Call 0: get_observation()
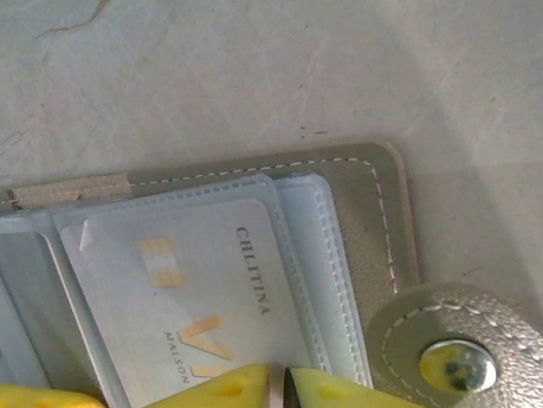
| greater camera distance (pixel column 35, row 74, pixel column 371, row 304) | pixel column 35, row 74 |
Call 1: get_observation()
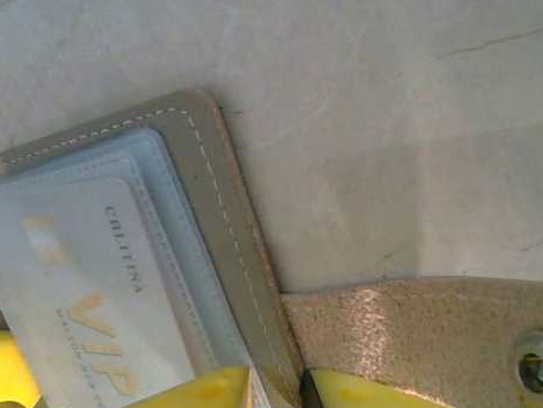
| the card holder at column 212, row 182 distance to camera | 80 mm |
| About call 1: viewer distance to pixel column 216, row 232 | 83 mm |
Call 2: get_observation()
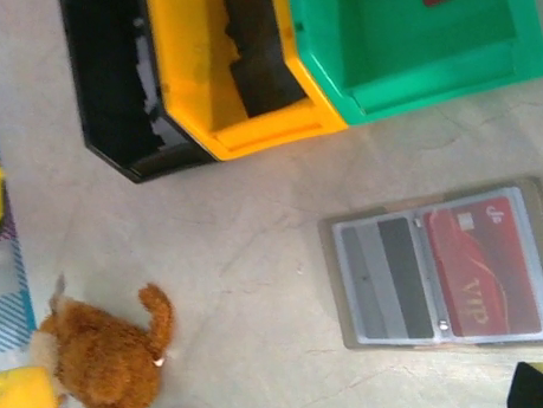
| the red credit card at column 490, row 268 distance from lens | 289 mm |
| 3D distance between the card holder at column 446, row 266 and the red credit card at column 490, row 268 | 27 mm |
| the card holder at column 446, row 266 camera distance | 305 mm |
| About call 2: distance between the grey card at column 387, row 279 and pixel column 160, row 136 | 267 mm |
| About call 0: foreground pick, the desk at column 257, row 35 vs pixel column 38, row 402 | the desk at column 257, row 35 |
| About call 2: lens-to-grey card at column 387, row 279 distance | 330 mm |
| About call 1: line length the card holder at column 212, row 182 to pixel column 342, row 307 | 31 mm |
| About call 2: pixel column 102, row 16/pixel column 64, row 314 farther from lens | pixel column 64, row 314 |
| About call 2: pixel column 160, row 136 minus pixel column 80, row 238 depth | -130 mm |
